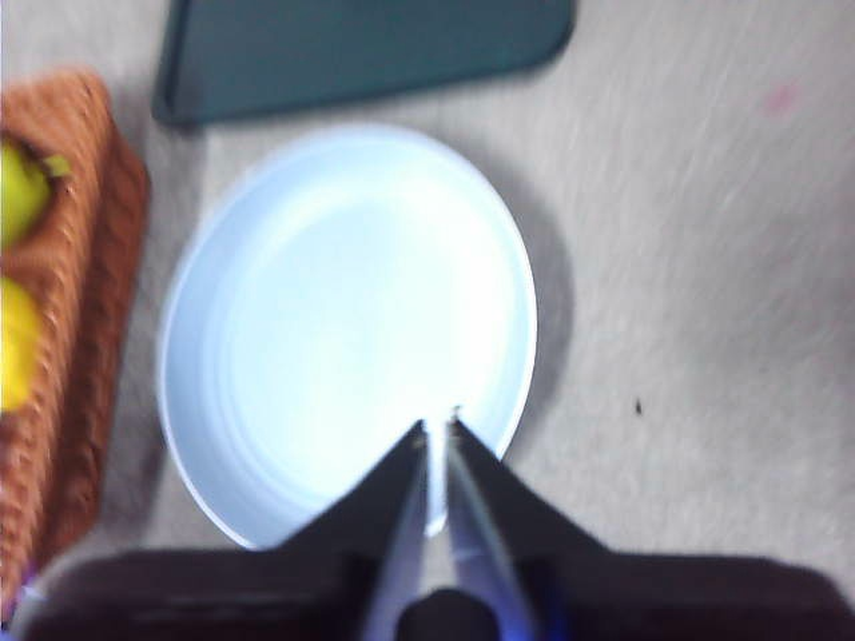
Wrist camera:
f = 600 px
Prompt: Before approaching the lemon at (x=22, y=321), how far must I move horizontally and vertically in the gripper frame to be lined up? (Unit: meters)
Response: To center the lemon at (x=22, y=321) on the tool axis, the gripper moves 0.238 meters to the left and 0.054 meters down.

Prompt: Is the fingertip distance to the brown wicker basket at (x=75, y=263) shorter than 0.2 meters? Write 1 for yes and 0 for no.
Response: 0

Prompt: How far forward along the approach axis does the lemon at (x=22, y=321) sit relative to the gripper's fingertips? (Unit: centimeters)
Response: 21.8 centimeters in the pointing direction.

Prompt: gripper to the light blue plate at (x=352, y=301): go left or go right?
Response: For the light blue plate at (x=352, y=301), it's left.

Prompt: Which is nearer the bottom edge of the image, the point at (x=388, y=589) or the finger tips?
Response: The point at (x=388, y=589) is nearer the bottom of the image than the finger tips.

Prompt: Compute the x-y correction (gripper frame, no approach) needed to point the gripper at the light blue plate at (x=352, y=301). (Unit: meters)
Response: It's 0.043 meters to the left and 0.028 meters down.

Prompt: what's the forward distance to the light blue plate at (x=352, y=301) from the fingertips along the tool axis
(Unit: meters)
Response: 0.178 meters from the fingertips.

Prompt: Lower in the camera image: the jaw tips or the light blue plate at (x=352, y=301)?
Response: In the camera image, the jaw tips appear lower than the light blue plate at (x=352, y=301).

